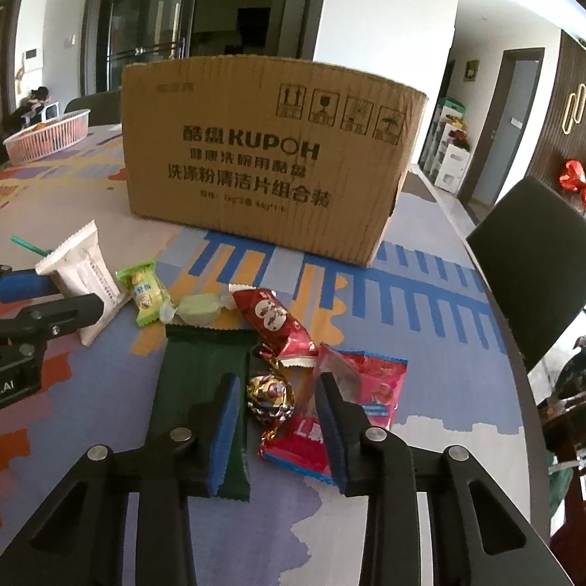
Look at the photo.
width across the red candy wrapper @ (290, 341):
0.02 m
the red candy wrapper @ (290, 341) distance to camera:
0.15 m
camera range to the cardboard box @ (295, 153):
0.17 m
